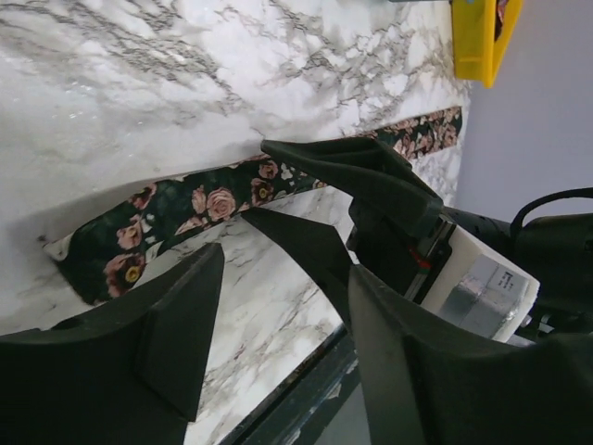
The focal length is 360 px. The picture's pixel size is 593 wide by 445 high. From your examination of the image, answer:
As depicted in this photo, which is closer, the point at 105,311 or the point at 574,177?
the point at 105,311

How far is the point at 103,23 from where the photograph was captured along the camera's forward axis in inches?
6.49

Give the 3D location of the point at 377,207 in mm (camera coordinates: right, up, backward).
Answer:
(43, 11, -201)

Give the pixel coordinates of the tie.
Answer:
[204,199]

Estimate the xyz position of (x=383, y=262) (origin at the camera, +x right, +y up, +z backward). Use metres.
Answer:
(0.052, -0.022, -0.224)

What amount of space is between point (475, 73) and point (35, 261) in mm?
684

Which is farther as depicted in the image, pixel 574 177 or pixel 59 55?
pixel 574 177

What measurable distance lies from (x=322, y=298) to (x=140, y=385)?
0.34m

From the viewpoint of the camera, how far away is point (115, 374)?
2.86 inches

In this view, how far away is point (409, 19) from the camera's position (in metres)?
0.44

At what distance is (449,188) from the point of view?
2.678ft

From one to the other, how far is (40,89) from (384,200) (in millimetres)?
168

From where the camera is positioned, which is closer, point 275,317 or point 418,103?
point 275,317

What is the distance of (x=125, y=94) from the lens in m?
0.18

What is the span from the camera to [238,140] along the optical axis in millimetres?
251

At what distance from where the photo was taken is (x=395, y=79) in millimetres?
442

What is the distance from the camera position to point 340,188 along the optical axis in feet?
0.70

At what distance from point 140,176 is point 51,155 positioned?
1.75 inches
